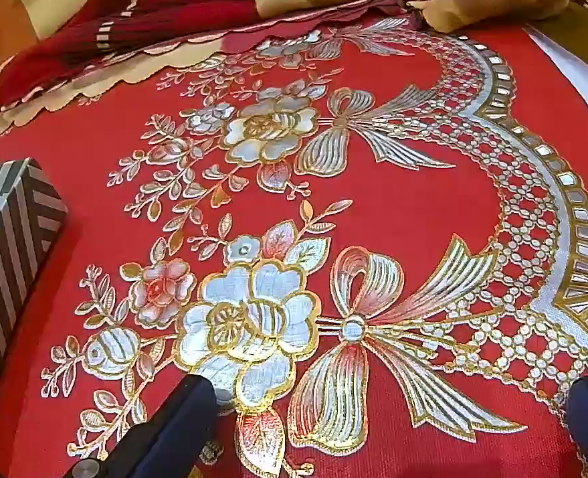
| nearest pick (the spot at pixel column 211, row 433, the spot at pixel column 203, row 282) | the spot at pixel column 211, row 433 |
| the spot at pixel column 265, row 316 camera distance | 13.3 centimetres |
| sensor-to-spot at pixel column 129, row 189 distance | 19.1 centimetres |
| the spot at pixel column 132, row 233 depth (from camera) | 17.1 centimetres |
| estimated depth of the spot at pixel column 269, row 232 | 15.6 centimetres |
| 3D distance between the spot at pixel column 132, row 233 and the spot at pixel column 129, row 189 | 3.1 centimetres |
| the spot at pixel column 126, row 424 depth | 11.8 centimetres |
